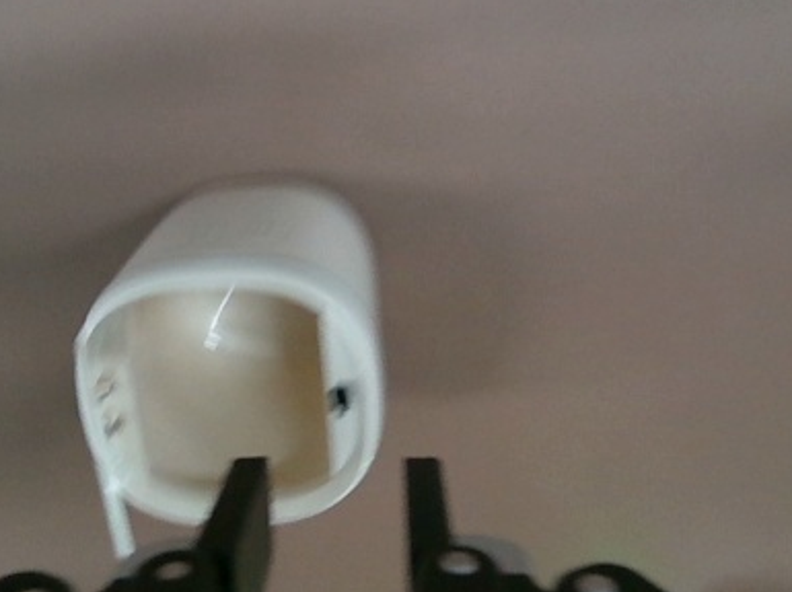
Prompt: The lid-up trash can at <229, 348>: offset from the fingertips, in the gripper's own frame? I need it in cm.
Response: left 8.4; down 6.4; forward 28.7

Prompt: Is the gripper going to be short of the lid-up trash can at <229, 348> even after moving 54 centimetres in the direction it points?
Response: no

